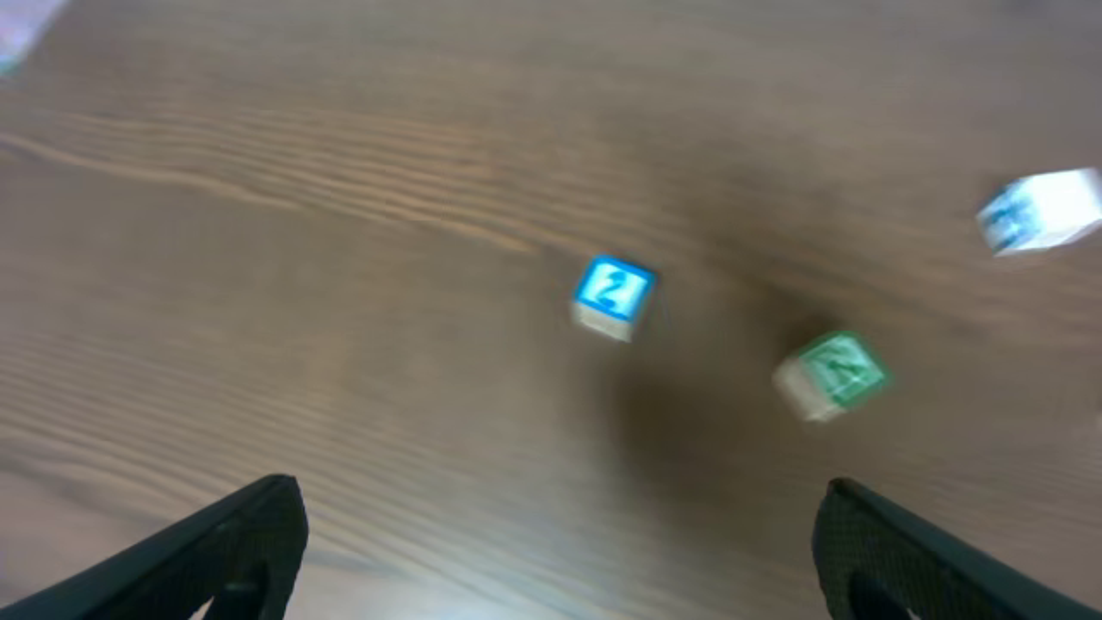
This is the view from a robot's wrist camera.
How wide is the green block at [832, 374], so I know how far to open the claw (inches)? Answer in a sentence.
My estimate is 1.8 in.

distance camera the green block at [832, 374]
Give it in inches. Tell me briefly.
About 10.0 in from the camera.

Give the 3D distance separating the green block at [832, 374] and the white block at [1042, 210]. Give it in inches. Tell me briefly.
Somewhere around 5.6 in.

